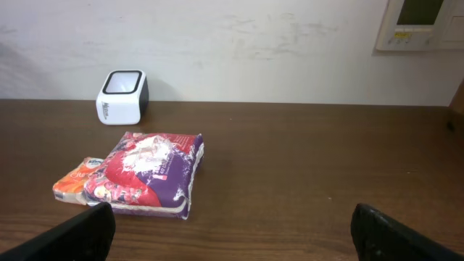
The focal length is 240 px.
- What's the depth of the orange packet in this frame? Use a full sentence.
- The orange packet appears at a camera distance of 30.9 centimeters.
- Along the approach vector, what's the offset from the TCP to the red-and-purple pack? Use a full sentence.
- To be level with the red-and-purple pack, the gripper must still advance 15.2 centimeters.
- is the orange packet on the gripper's right side
- no
